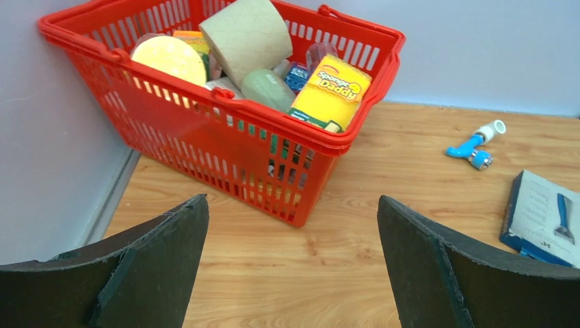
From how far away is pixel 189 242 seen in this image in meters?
0.120

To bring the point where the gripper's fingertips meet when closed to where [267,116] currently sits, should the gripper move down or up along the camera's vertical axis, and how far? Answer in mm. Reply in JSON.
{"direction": "up", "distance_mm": 69}

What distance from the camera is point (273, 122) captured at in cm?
30.8

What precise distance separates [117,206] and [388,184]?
489 millimetres

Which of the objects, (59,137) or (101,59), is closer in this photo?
(101,59)

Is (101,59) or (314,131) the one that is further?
(101,59)

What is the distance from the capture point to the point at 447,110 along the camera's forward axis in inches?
30.77

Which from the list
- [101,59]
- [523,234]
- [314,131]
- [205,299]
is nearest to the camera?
[314,131]

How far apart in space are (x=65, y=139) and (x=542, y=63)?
1030mm

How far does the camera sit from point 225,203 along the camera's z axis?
0.510 metres

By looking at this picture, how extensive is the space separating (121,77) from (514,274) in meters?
0.451

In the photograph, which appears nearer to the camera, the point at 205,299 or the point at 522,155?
the point at 205,299

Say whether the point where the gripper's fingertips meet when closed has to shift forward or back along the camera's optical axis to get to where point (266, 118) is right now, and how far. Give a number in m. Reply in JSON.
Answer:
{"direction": "forward", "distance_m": 0.160}

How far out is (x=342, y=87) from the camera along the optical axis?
375mm

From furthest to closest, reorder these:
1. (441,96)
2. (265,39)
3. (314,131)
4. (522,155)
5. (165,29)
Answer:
1. (441,96)
2. (522,155)
3. (165,29)
4. (265,39)
5. (314,131)

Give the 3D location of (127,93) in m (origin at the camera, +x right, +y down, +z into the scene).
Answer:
(-0.237, -0.103, 0.414)

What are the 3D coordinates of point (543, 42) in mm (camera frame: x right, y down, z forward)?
(588, -295, 693)

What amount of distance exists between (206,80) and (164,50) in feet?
0.269

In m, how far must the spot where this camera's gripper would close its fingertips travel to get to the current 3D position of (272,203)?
0.315

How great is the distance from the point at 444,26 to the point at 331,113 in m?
0.494

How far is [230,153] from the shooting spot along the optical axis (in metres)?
0.408

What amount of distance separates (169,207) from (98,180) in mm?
136

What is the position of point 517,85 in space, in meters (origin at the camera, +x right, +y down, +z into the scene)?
(0.591, -0.216, 0.778)

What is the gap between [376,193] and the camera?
563 millimetres

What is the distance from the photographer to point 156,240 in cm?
9.1

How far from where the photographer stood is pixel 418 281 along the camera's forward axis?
0.332ft

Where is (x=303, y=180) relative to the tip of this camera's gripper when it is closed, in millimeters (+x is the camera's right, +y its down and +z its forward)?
(12, 0, 240)
